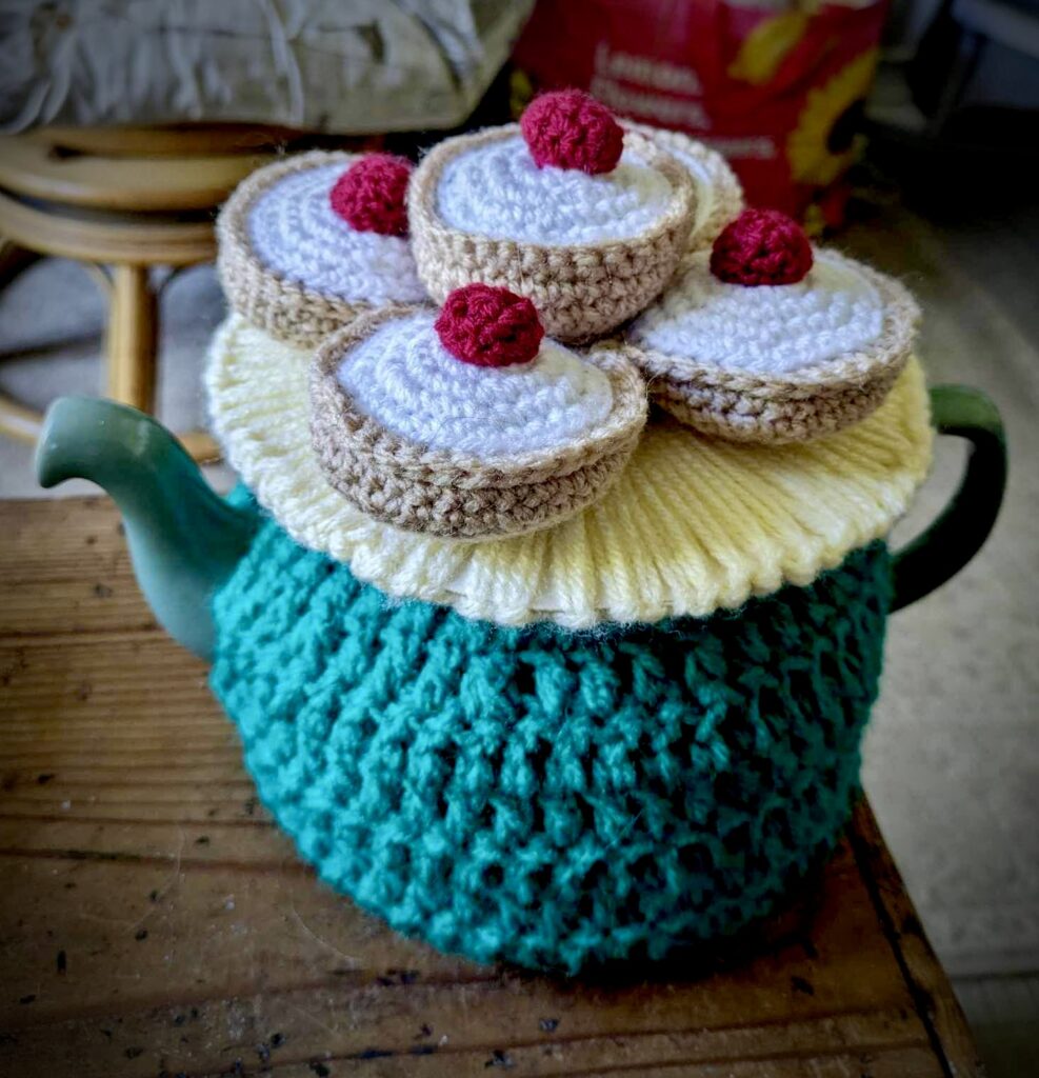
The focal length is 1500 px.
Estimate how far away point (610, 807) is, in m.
0.346
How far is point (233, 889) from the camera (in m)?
0.402
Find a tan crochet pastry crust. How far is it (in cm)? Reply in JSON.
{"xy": [462, 477], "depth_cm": 31.3}
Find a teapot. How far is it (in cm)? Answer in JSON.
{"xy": [527, 711], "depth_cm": 34.6}
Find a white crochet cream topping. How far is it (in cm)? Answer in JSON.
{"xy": [471, 394], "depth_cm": 32.8}
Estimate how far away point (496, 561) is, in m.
0.341
